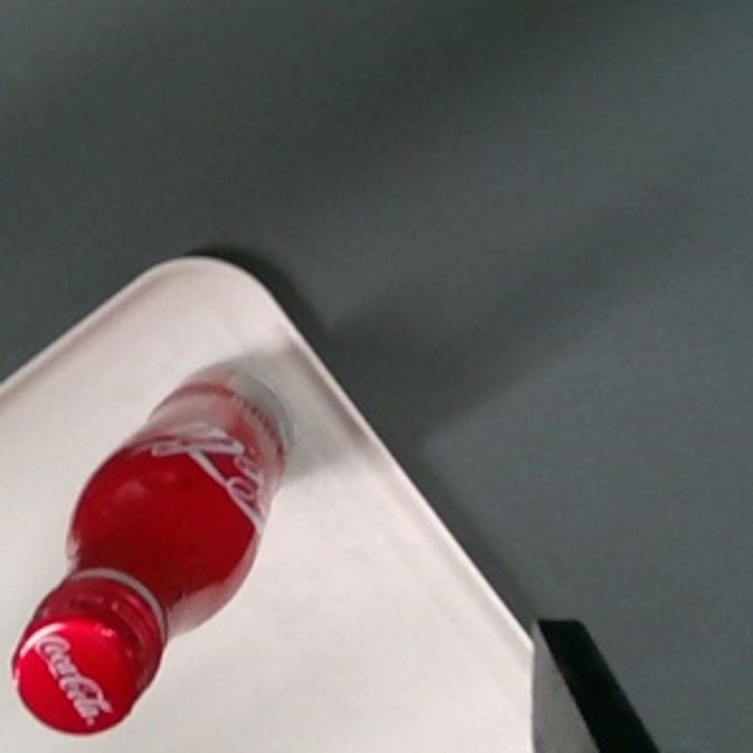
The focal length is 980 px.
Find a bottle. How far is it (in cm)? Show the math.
Position in the image: (168, 518)
Edge pixels: (82, 490), (216, 610)
Size in the image = sqrt((216 - 82)^2 + (610 - 490)^2) = 180 px
True size: about 4.7 cm
Depth = focal length * true size / size in the image = 980 * 4.7 / 180 = 25.6 cm
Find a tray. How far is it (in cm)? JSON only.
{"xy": [325, 749], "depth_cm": 38.6}
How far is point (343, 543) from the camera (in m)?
0.376
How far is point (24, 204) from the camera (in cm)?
37.0
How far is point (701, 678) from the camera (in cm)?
37.5
